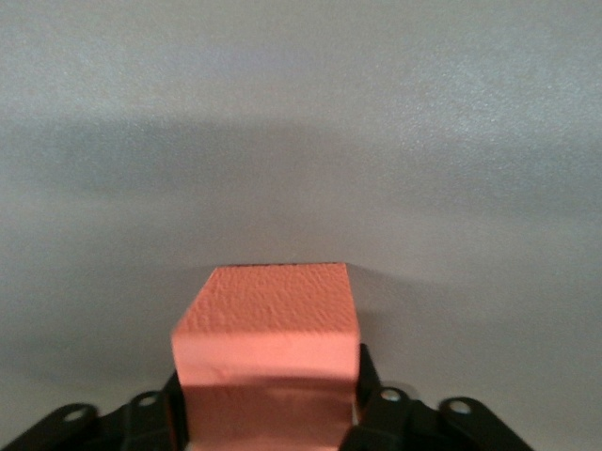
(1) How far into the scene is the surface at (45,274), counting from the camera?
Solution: Close to 18.1 cm.
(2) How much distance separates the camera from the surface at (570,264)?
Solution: Roughly 16.3 cm from the viewpoint.
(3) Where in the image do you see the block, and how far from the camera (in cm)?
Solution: (270,361), 12.0 cm
